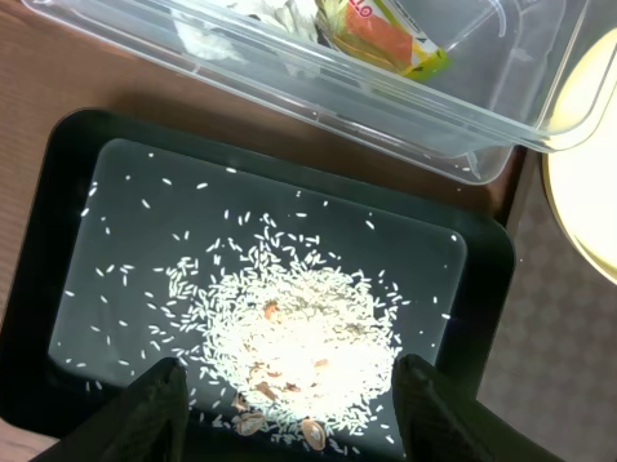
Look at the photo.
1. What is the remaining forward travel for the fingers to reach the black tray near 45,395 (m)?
0.121 m.
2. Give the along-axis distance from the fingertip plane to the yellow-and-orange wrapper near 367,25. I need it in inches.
8.3 in.
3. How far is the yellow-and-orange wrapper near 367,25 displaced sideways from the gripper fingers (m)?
0.050 m to the right.
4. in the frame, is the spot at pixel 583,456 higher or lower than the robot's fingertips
Lower.
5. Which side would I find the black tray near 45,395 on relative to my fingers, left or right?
Left.
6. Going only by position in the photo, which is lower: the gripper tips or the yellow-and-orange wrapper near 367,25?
The gripper tips.
